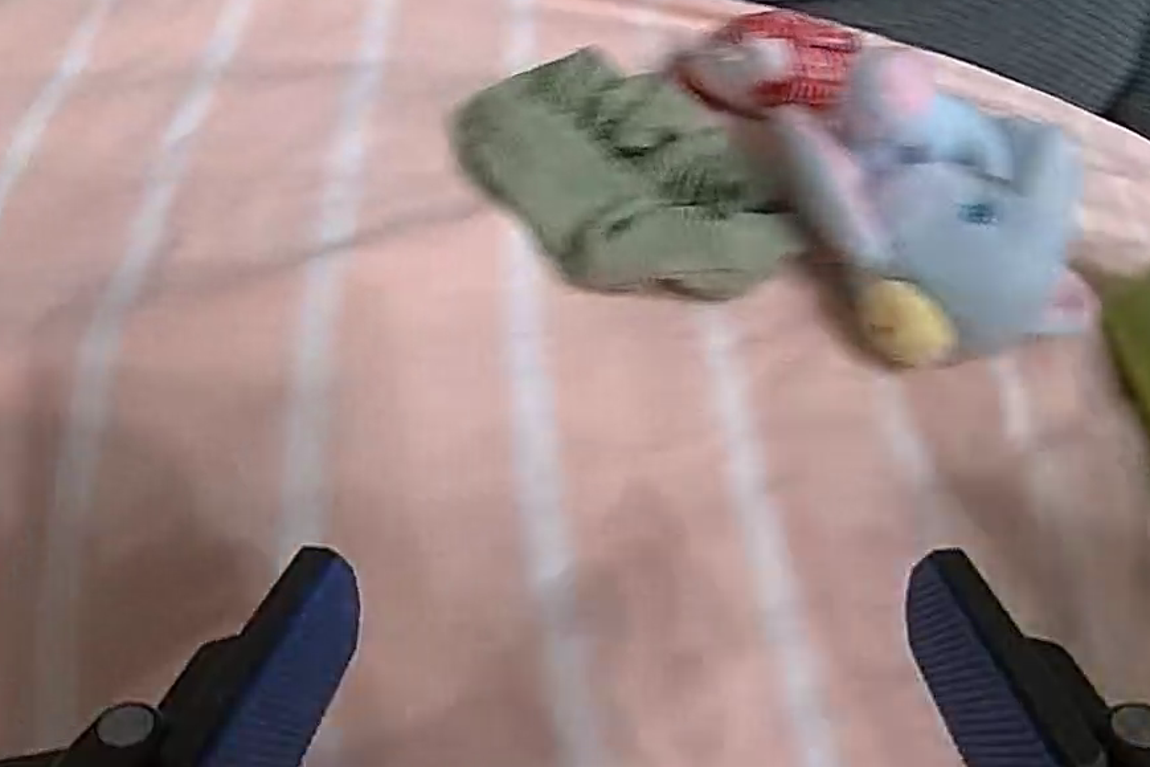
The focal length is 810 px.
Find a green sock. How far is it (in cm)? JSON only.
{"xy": [627, 179], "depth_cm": 22.7}
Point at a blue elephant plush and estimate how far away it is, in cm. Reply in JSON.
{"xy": [952, 208], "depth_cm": 22.1}
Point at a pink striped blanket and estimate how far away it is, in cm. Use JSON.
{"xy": [17, 286], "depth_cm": 16.2}
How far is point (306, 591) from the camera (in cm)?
9.4
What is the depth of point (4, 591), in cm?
12.3
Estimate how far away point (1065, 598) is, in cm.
20.8
